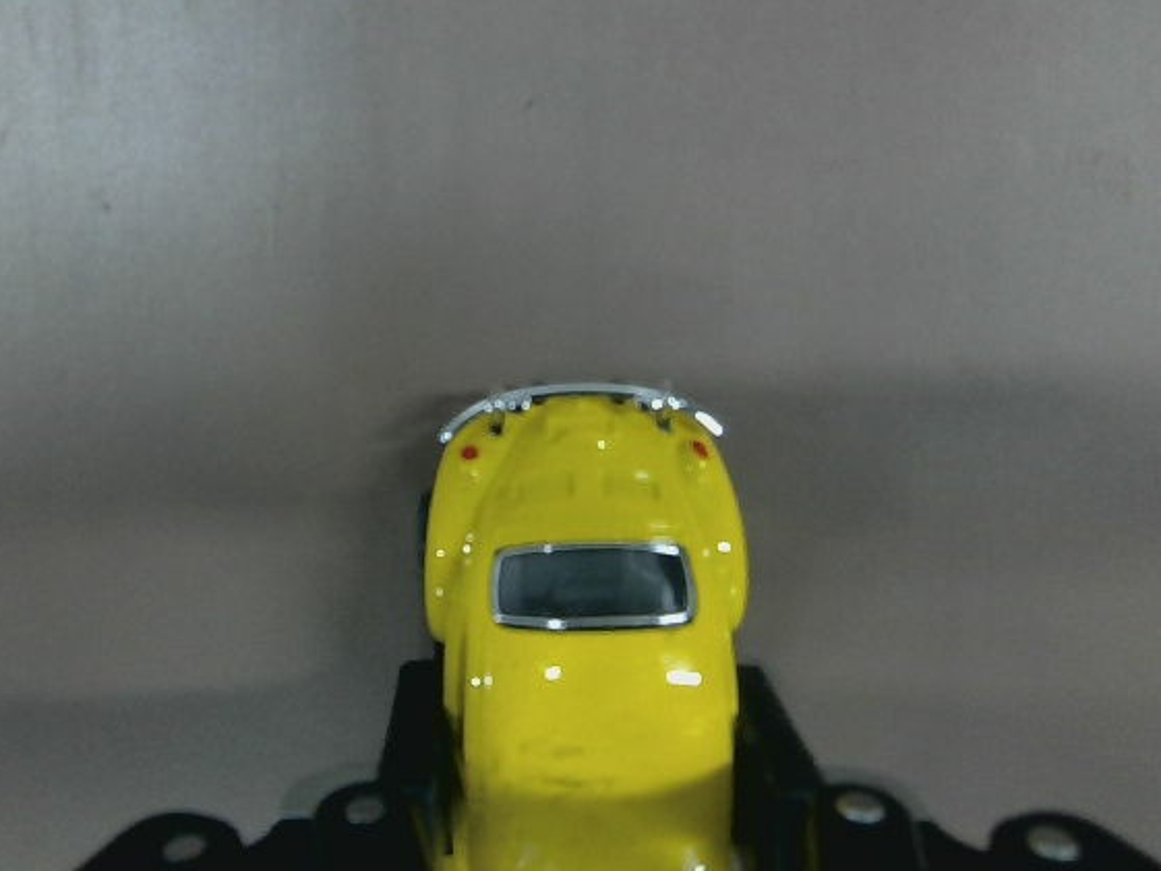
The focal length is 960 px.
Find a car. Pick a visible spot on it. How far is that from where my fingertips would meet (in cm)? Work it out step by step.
Where the fingertips would meet: at (578, 721), depth ≈ 16.0 cm
Car: at (582, 625), depth ≈ 12.3 cm
Forward = object depth − fingertip depth = 12.3 − 16.0 = -3.7 cm
Right of the fingertips ≈ -0.2 cm
Down from the fingertips ≈ -2.6 cm
Straight-line distance = √(forward² + right² + down²) = √((-3.7)² + (-0.2)² + (-2.6)²) = 4.5 cm
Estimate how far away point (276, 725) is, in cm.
16.4
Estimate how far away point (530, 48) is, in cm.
14.6
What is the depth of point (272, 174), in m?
0.151
